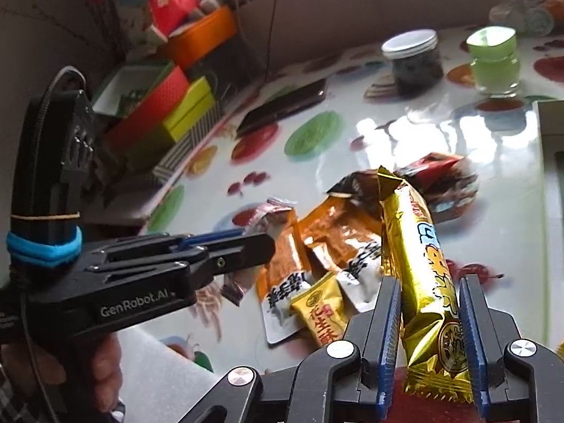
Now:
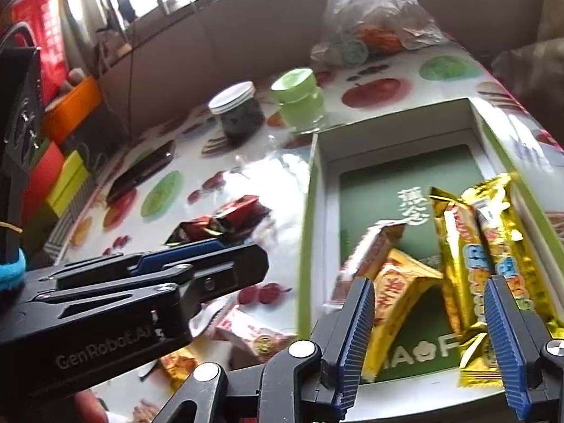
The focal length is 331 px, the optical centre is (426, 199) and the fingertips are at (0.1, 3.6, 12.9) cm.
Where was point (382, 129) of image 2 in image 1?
out of view
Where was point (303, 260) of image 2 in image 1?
[544, 242]
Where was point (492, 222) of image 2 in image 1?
out of view
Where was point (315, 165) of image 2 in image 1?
[539, 139]
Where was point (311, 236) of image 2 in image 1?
[544, 217]
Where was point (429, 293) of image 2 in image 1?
out of view
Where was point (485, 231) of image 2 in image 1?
out of view
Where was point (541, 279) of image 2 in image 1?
out of view
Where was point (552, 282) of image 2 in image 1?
out of view
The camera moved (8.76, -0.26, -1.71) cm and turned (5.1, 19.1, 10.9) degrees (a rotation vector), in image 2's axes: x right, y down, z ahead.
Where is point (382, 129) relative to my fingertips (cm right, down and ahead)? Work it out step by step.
Same point in image 1: out of view, so can't triangulate
Estimated depth ≈ 30.0 cm
Right of the camera ≈ -4.0 cm
Down from the camera ≈ -6.5 cm
Offset = (right, down, depth) - fingertips = (-4.0, -6.5, 30.0) - (0.1, 3.6, 12.9) = (-4.1, -10.1, 17.1) cm
If I closed now, would that point be between the fingertips? no
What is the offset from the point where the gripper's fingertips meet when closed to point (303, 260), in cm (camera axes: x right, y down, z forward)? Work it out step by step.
Same point in image 1: (544, 242)
Lens distortion: too large to triangulate
Estimated depth ≈ 19.3 cm
Right of the camera ≈ -7.6 cm
Down from the camera ≈ 3.8 cm
Offset = (right, down, depth) - fingertips = (-7.6, 3.8, 19.3) - (0.1, 3.6, 12.9) = (-7.7, 0.2, 6.4) cm
If I closed now, would that point be between the fingertips? no
